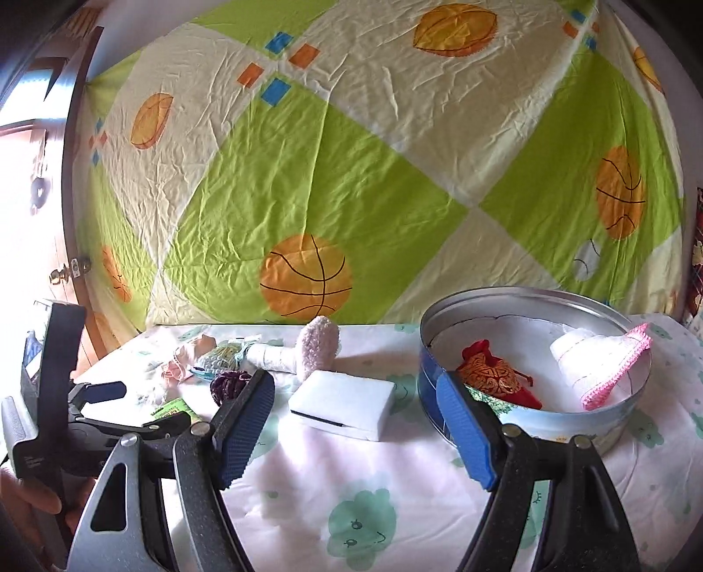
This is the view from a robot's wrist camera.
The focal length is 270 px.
In this picture, how far from the camera is point [162, 447]?
Around 6.4 centimetres
What's the depth to point [580, 246]?
Around 31.0 centimetres
Which is nearer in depth, point [386, 199] or point [530, 420]?
Point [530, 420]
How far apart are point [530, 420] and point [505, 295] in real space, point to point?
Around 25.7 centimetres
Between point [517, 110] and point [386, 199], how far is it?
Around 24.1 centimetres
Which is farther away in this picture, point [358, 457] or point [517, 110]?
Point [517, 110]
What's the distance to point [505, 295] from the camera position?
Around 34.9 centimetres
